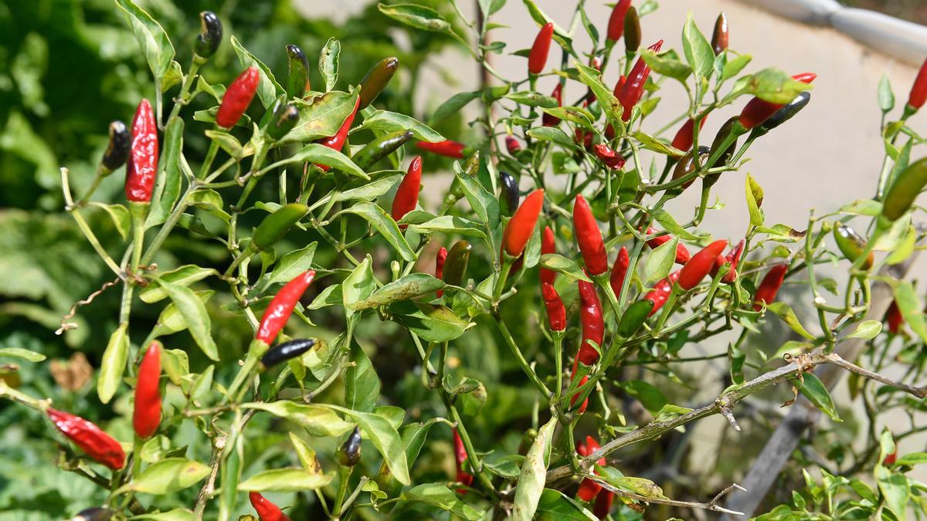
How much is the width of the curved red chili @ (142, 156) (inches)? 0.4 in
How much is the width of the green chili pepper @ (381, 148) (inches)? 0.3 in
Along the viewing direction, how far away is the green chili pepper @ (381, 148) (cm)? 45.0 cm
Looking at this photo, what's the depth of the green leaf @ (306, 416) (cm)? 38.5 cm
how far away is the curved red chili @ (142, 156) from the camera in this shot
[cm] 40.7 cm
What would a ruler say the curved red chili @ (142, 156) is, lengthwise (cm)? 3.4 cm
